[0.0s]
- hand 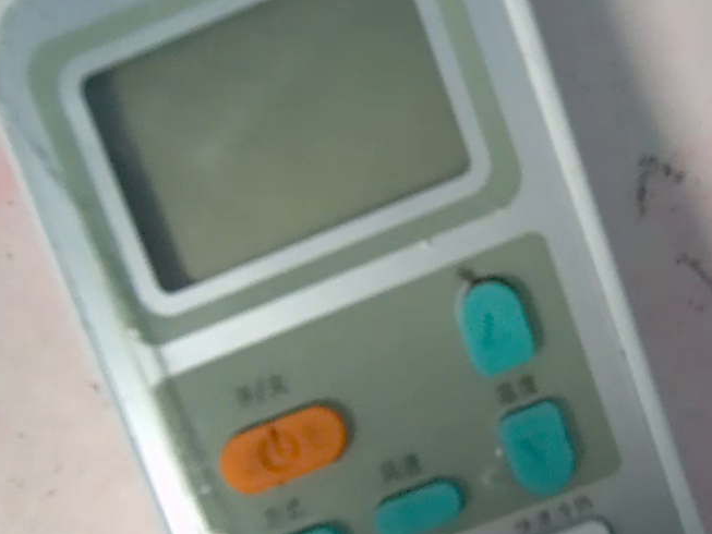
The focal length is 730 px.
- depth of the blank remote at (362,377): 8cm
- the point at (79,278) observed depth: 9cm
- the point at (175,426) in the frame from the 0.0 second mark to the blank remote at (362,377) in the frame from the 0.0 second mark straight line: 2cm
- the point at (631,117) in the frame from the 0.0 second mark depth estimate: 9cm
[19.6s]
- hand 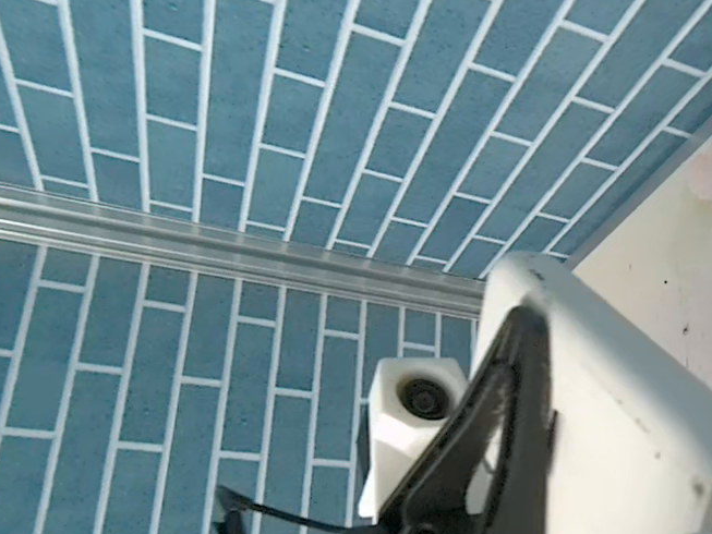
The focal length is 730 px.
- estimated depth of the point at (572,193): 66cm
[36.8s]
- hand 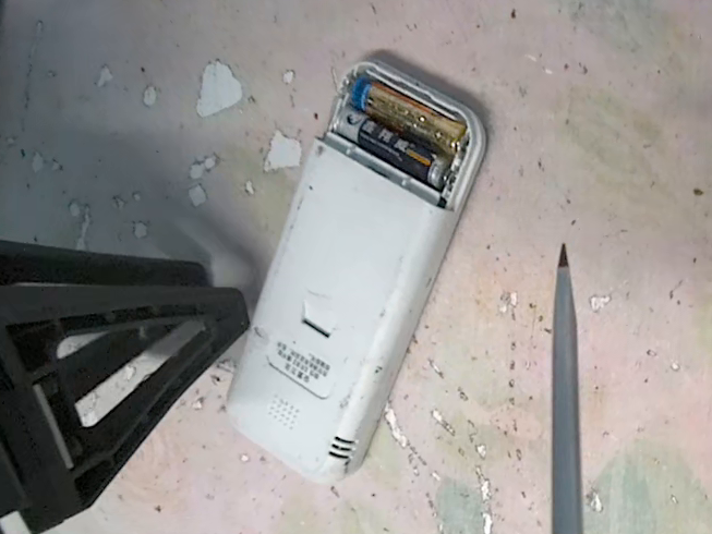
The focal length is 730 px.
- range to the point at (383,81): 26cm
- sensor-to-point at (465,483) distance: 26cm
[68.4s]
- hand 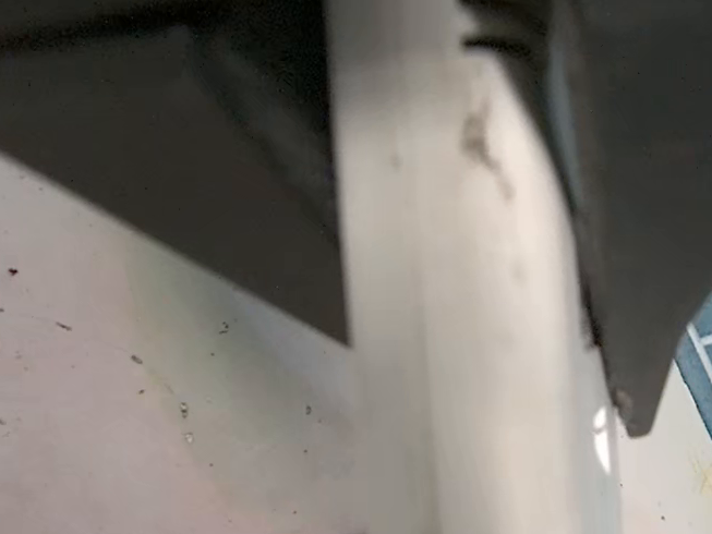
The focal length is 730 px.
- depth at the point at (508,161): 5cm
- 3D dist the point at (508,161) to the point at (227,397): 25cm
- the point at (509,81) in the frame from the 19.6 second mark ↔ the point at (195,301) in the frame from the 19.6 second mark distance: 38cm
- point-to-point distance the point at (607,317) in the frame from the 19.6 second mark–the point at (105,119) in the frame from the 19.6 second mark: 56cm
